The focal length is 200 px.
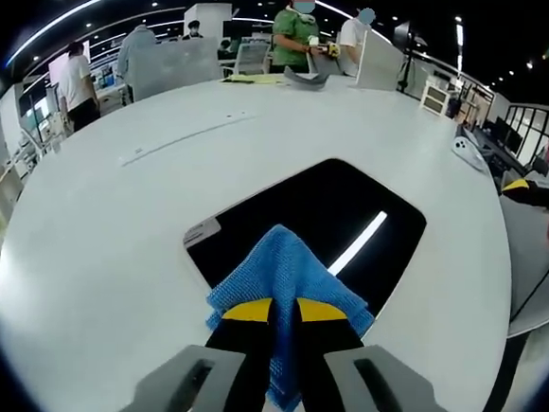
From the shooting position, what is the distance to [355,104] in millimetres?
556

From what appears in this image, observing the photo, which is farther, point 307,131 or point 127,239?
point 307,131

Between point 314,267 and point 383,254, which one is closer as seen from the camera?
point 314,267

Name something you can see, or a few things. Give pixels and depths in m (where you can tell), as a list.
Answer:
- fuzzy blue cleaning cloth (281, 269): 0.124 m
- big white tabletop (106, 236)
- flat dark mirror (343, 212)

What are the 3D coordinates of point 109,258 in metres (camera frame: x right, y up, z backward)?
(-0.164, -0.050, -0.143)

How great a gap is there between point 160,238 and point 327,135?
12.04 inches

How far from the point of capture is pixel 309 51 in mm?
1117

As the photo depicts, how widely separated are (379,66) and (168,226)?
4.399 feet

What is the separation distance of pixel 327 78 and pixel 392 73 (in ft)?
2.904

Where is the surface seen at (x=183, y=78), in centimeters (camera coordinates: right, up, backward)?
(-44.6, 62.4, -75.7)

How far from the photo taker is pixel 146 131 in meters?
0.354

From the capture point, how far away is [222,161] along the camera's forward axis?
259 mm

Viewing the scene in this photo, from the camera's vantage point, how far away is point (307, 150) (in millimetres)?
290

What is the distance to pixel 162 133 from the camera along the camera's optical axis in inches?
13.26

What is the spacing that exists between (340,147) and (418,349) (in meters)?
0.296

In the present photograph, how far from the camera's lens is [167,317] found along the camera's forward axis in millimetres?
116

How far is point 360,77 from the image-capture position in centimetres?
83.1

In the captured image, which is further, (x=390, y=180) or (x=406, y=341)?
(x=390, y=180)
